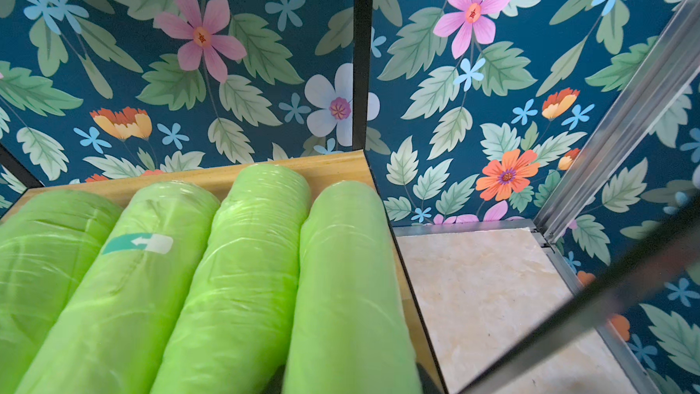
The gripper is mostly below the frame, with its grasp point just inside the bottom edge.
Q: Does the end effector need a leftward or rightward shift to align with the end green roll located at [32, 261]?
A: Left.
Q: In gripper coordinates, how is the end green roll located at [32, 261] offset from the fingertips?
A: Left by 13.9 centimetres, up by 2.4 centimetres and forward by 3.4 centimetres.
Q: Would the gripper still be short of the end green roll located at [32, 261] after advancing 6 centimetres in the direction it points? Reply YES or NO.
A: NO.
